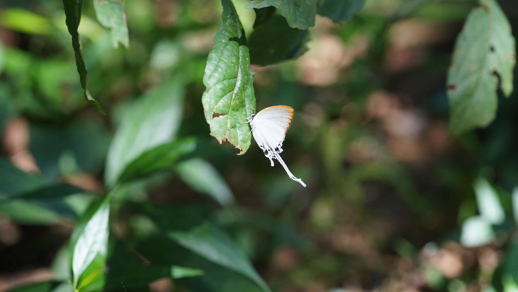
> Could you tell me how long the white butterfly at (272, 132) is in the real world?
~0.039 metres
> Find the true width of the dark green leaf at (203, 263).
~0.036 metres
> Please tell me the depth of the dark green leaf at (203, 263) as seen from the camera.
~0.283 metres
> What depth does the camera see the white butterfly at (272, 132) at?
~0.209 metres
